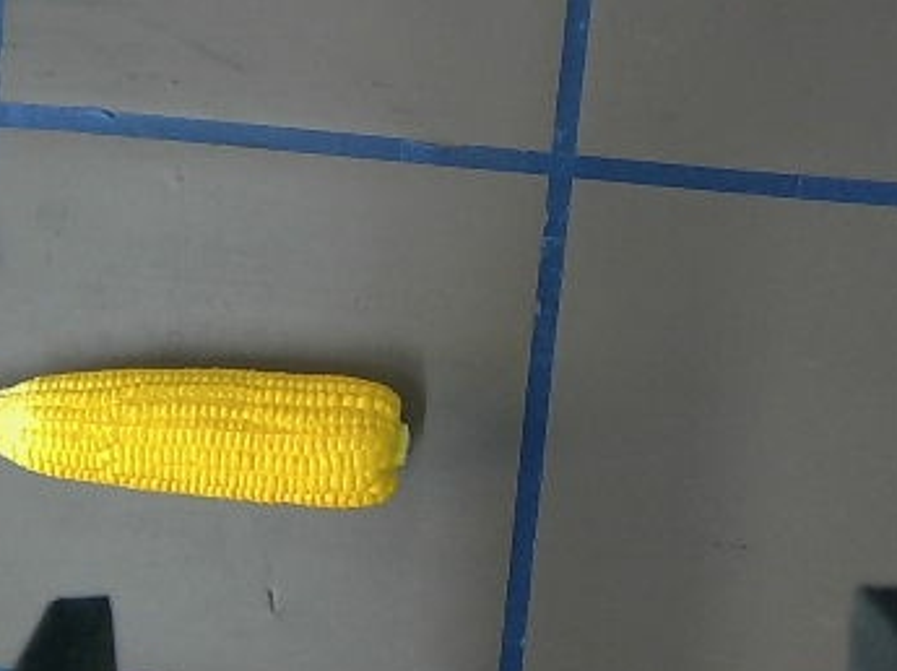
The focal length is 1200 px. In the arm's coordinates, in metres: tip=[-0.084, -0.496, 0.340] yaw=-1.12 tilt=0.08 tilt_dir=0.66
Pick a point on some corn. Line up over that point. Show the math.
Corn: pixel (271, 438)
Where the gripper would land: (424, 304)
Offset right in the image ≈ -0.059 m
Offset up in the image ≈ -0.045 m
Image right, in the arm's axes = (cos(yaw), sin(yaw)) = (cos(-1.12), sin(-1.12)) = (0.436, -0.900)
Image up, in the arm's axes = (-sin(yaw), cos(yaw)) = (0.900, 0.436)
Move = offset right × image right + offset up × image up = -0.059 × (0.436, -0.900) + (-0.045) × (0.900, 0.436) = (-0.066, 0.033) m
New position = tip + move = (-0.084, -0.496) + (-0.066, 0.033) = (-0.150, -0.463) m
Length of the move = √((-0.066)² + 0.033²) = 0.074 m
Lined up before moving (within 0.02 m)? 0.074 ≥ 0.02, so no
